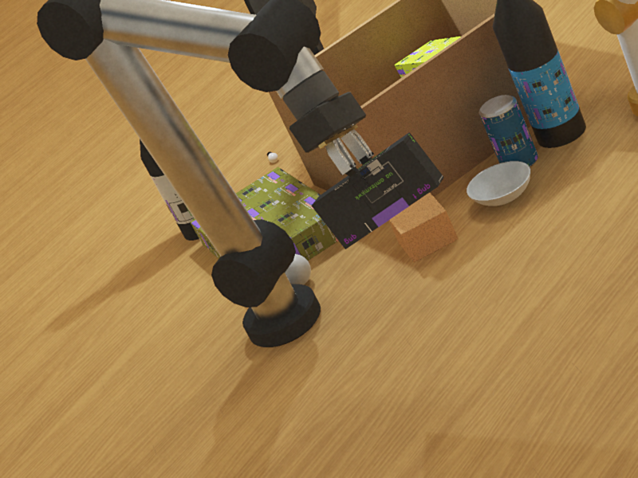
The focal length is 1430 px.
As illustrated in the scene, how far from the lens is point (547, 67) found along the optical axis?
2.388m

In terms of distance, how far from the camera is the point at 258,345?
7.601 feet

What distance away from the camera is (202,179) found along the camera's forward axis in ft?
7.188

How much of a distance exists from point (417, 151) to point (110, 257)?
38.70 inches

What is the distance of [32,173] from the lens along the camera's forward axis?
3.375 m

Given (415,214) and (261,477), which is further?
(415,214)

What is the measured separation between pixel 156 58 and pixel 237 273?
155.7 cm

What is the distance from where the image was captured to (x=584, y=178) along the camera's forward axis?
2342mm

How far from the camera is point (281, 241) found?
2.279 metres

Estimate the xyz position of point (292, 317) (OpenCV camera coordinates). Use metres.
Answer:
(-0.043, 0.125, 2.288)

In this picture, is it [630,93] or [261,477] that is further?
[630,93]

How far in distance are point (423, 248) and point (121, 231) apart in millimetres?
807

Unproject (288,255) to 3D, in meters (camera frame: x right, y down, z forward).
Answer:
(-0.049, 0.026, 2.290)

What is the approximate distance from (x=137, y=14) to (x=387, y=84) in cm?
78.1

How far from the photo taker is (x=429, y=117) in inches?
96.41

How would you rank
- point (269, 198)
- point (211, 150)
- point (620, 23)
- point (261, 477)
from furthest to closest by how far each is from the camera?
point (211, 150) > point (269, 198) > point (620, 23) > point (261, 477)

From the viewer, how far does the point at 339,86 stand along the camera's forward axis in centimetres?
268.5
